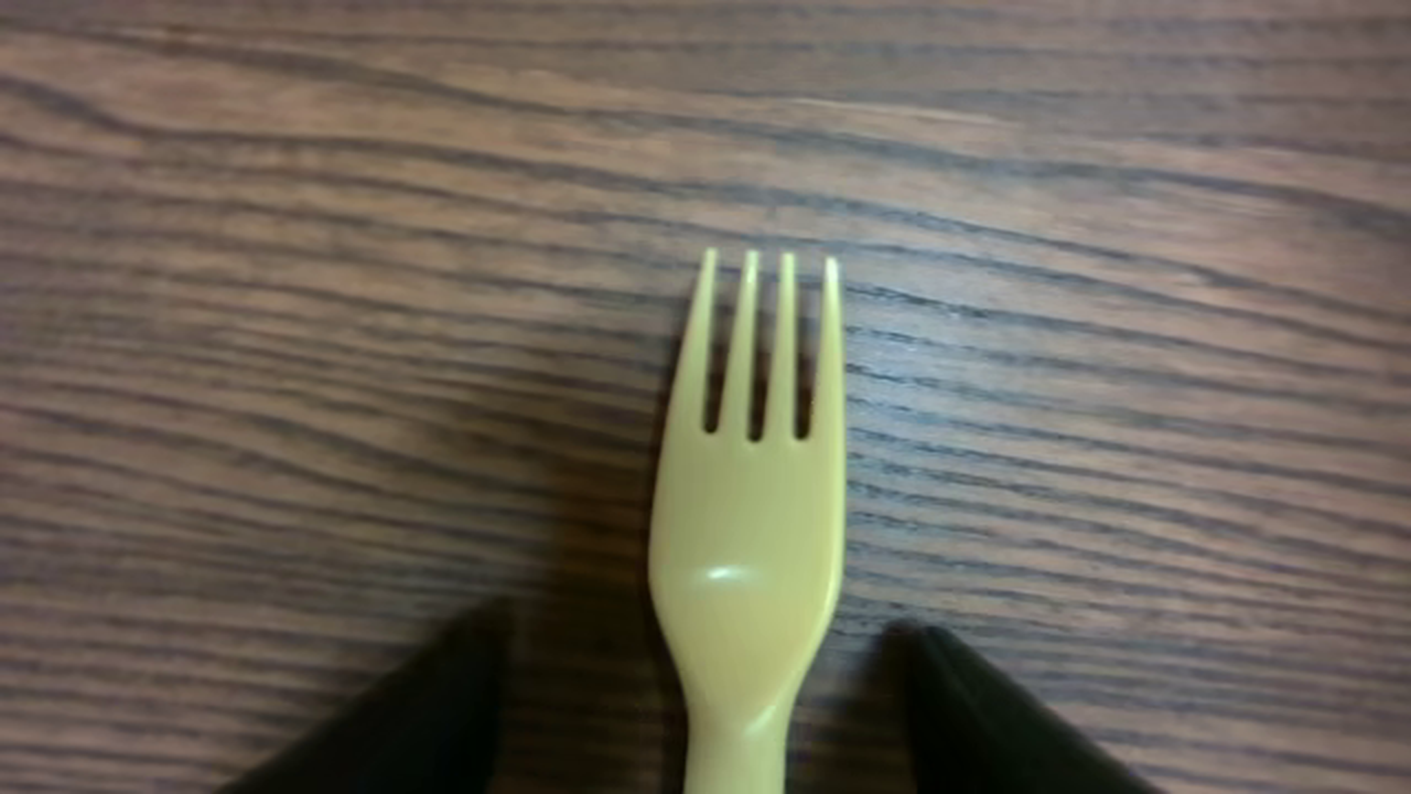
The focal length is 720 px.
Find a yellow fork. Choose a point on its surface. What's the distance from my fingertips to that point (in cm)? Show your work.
Where the fingertips would meet: at (701, 653), depth ~ 9.5 cm
Yellow fork: at (746, 510), depth ~ 9.5 cm
Ahead = object depth - fingertip depth = 9.5 - 9.5 = 0.0 cm
Right of the fingertips ~ 0.6 cm
Down from the fingertips ~ -1.9 cm
Straight-line distance = sqrt(ahead**2 + right**2 + down**2) = sqrt(0.0**2 + 0.6**2 + (-1.9)**2) = 2.0 cm
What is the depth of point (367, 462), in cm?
10.0
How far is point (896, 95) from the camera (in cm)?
10.6
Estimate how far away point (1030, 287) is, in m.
0.103
